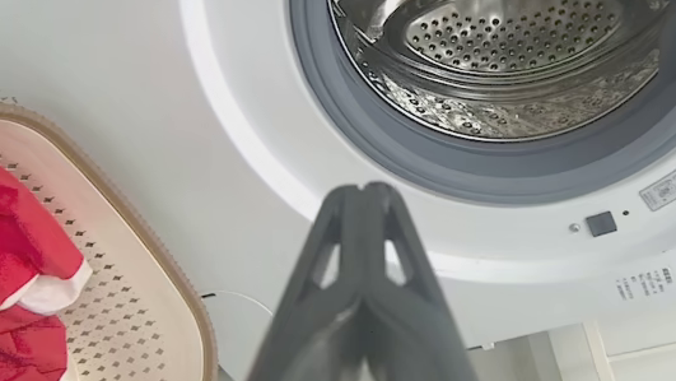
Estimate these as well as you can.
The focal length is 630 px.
Input: Which is the closer of the two, point [385, 147] or point [378, 13]?
Output: point [385, 147]
Input: I need the actual distance from point [385, 147] to point [126, 258], not the on-screen one. Give it in centimeters. Leave out the unit.
Output: 24.2
Input: Is point [237, 294] in excess of 30 centimetres from the lens? Answer yes or no.
Output: Yes.
Input: How much distance separates the camera from point [187, 29]? Give it in centimeters. Leave out the unit.
Output: 49.3
